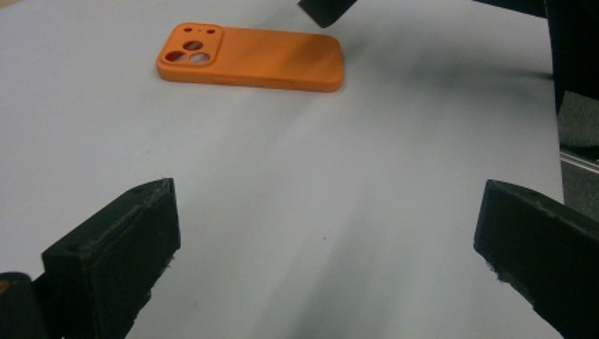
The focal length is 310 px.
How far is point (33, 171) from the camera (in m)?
0.18
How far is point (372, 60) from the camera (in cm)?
29.0
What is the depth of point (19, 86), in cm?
22.7
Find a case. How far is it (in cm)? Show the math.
Pixel: (252, 58)
Opposite edges: (162, 50), (342, 63)
Apparent size = sqrt((342 - 162)^2 + (63 - 50)^2) = 180 px
Physical size: about 15.0 cm
Depth = focal length * physical size / apparent size = 310 * 15.0 / 180 = 25.8 cm
